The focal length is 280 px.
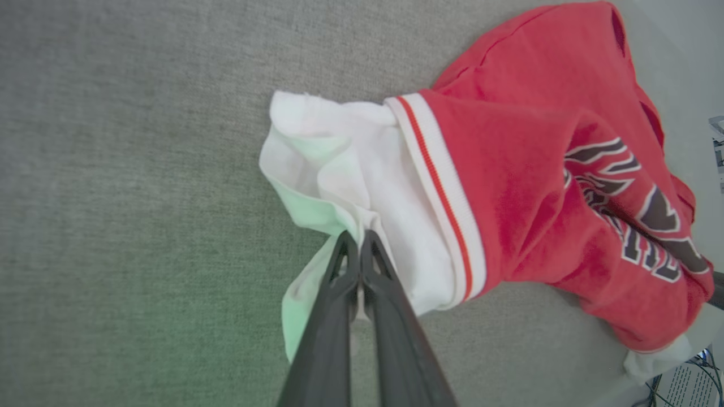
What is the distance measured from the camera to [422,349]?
61 mm

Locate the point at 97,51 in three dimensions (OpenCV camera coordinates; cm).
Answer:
(-10.5, -5.8, 10.6)

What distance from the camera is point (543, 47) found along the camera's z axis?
0.175 m

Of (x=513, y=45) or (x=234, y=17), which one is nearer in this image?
(x=234, y=17)

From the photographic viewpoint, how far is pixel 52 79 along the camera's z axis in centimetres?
10.0

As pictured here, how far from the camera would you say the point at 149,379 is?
10.8 centimetres

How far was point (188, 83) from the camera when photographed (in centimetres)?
11.5

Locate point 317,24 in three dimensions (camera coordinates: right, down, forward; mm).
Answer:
(-22, -85, 136)

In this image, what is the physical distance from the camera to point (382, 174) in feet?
0.365

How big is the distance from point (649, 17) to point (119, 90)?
480 millimetres

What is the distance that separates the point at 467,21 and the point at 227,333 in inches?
8.40

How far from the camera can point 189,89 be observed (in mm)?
115

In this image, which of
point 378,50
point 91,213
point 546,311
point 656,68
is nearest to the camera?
point 91,213

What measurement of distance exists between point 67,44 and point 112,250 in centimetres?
8.3

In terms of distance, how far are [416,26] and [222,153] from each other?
124 mm

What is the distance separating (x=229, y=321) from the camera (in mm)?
118

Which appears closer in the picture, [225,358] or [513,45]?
[225,358]

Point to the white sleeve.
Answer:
(350, 169)
